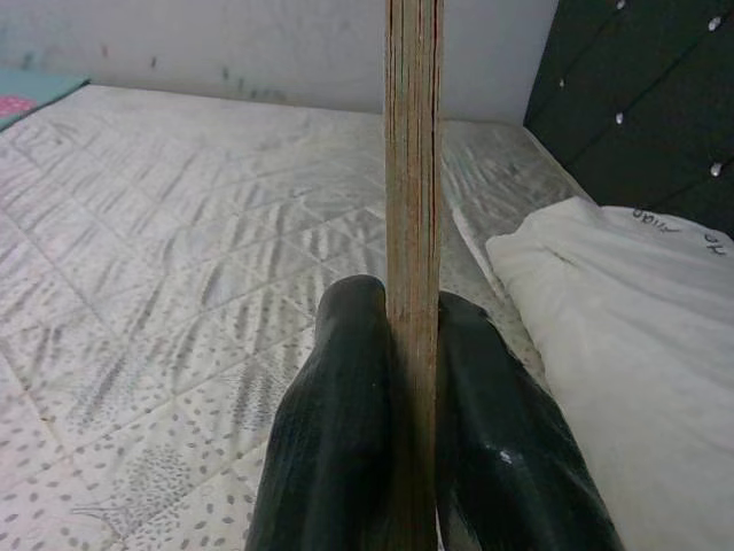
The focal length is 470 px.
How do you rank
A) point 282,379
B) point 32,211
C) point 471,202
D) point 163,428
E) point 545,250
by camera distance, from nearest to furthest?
point 163,428 < point 282,379 < point 545,250 < point 32,211 < point 471,202

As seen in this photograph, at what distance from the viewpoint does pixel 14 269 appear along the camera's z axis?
62.4 centimetres

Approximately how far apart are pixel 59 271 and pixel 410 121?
70.1 cm

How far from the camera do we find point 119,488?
16.10 inches

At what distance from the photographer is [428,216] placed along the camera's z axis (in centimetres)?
7.7

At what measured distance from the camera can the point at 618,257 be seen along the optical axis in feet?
1.779

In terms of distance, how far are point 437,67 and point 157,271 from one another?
0.656 metres

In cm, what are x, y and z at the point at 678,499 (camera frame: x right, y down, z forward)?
(22.8, 16.6, 34.6)

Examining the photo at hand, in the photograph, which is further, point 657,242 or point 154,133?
point 154,133

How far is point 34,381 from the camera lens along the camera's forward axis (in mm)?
487

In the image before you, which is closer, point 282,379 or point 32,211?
point 282,379

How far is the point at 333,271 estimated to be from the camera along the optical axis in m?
0.704

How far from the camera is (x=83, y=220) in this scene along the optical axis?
730mm

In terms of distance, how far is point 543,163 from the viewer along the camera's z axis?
3.714ft

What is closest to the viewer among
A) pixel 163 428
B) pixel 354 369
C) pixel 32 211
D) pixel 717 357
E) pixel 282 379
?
pixel 354 369

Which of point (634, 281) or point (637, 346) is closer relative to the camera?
point (637, 346)

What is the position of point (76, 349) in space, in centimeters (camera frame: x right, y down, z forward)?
(-33.5, 8.3, 52.6)

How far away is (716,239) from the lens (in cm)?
58.0

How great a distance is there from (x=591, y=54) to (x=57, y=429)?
117.8cm

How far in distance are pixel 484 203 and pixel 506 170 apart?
187 mm

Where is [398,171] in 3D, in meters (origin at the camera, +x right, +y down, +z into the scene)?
(0.005, -0.017, 0.078)

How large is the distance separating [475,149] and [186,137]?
68.6 centimetres

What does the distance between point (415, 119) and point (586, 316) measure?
1.576ft
